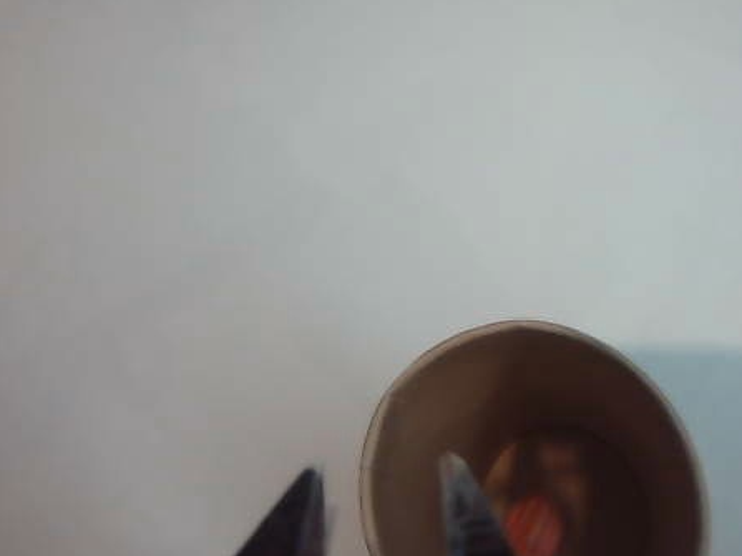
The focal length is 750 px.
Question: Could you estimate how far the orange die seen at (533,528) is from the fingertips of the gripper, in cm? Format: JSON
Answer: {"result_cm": 16.2}

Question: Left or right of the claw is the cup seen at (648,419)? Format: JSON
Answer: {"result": "right"}

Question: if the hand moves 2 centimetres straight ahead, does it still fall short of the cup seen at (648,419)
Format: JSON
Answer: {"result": true}

